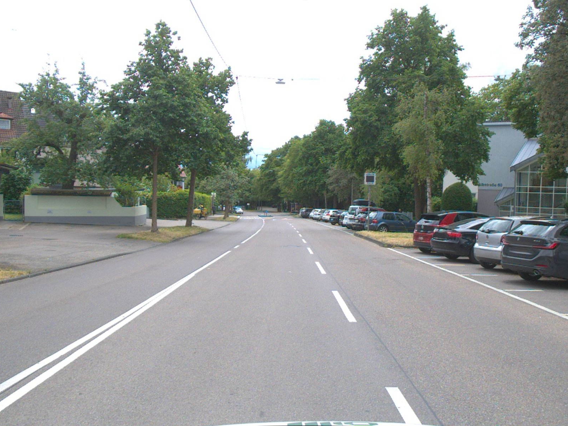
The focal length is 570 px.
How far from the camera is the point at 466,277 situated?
13213mm

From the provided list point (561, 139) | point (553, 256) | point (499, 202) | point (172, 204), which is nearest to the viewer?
point (553, 256)

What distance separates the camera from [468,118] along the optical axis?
117ft

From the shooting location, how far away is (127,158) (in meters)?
26.1

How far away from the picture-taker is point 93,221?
3737 cm

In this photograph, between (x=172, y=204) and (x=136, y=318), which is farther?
(x=172, y=204)

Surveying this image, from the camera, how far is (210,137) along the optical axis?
91.5ft

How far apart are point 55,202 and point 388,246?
22.8 metres

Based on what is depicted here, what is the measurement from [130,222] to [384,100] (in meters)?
18.7

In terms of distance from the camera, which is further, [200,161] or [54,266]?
[200,161]

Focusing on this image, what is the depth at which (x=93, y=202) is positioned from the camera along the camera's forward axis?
37.5 m

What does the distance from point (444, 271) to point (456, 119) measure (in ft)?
80.4

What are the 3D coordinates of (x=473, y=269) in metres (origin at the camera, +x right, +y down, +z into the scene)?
(5.04, 1.43, 15.11)

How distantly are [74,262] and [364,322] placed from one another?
34.6 ft

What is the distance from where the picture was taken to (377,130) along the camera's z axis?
37629mm

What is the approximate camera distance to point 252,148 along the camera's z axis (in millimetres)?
37223

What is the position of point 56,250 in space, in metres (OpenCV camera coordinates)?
(-7.34, 1.15, 18.79)

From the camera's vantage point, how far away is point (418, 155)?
2965 centimetres

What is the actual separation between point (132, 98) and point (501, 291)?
833 inches

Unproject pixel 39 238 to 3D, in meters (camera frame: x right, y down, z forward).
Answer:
(-9.91, 1.00, 23.66)

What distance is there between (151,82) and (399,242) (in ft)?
44.8

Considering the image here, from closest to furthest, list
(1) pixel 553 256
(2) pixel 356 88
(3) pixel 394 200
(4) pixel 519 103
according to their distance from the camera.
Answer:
(1) pixel 553 256 < (4) pixel 519 103 < (2) pixel 356 88 < (3) pixel 394 200

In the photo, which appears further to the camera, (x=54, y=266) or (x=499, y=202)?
(x=499, y=202)
